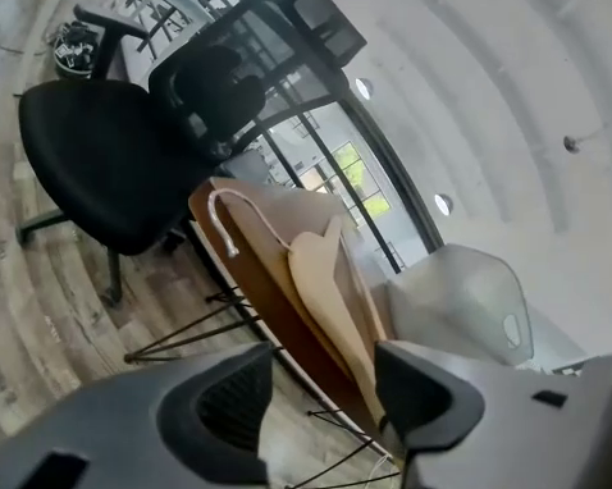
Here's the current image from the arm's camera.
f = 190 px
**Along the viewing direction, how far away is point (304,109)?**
0.58 metres

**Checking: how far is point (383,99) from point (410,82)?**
1.76 metres

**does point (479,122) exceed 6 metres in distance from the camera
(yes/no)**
no

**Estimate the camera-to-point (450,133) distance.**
3.43 metres

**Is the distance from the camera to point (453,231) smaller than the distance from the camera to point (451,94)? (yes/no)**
no

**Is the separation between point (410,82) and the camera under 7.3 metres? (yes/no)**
yes

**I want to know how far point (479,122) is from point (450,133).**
1.00 metres

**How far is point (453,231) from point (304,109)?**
6.09 metres

